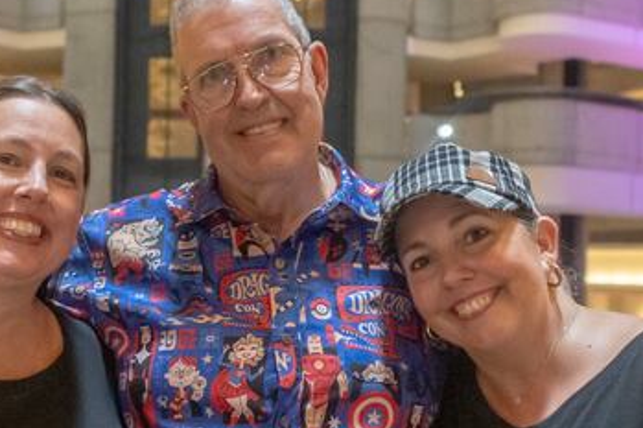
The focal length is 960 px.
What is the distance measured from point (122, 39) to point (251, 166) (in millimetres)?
11375

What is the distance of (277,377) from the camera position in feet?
7.41

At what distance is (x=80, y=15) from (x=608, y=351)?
12.1 meters

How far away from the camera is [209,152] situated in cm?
245

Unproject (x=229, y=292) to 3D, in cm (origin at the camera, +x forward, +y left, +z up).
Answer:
(239, 23, -20)

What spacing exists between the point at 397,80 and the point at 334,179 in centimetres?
1056

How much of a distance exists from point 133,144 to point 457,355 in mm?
11340

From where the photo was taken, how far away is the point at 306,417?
2.23m

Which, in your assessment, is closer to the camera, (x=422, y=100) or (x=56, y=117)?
(x=56, y=117)

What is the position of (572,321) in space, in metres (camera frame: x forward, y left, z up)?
(2.10, -0.54, -0.23)

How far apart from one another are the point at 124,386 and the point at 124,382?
1 centimetres

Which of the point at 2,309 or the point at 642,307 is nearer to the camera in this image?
the point at 2,309

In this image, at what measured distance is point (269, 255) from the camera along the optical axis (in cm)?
243

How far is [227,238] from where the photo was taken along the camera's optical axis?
246 centimetres

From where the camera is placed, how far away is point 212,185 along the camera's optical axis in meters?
2.50

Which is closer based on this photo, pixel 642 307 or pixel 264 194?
pixel 264 194

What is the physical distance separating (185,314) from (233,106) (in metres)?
0.53

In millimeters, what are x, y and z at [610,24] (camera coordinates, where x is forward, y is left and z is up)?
(12382, -3615, 2359)

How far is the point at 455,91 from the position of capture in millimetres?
15058

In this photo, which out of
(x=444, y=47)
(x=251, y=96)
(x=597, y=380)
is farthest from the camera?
(x=444, y=47)

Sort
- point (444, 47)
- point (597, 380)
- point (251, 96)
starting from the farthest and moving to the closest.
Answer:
1. point (444, 47)
2. point (251, 96)
3. point (597, 380)

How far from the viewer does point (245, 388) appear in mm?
2270

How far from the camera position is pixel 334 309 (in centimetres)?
235
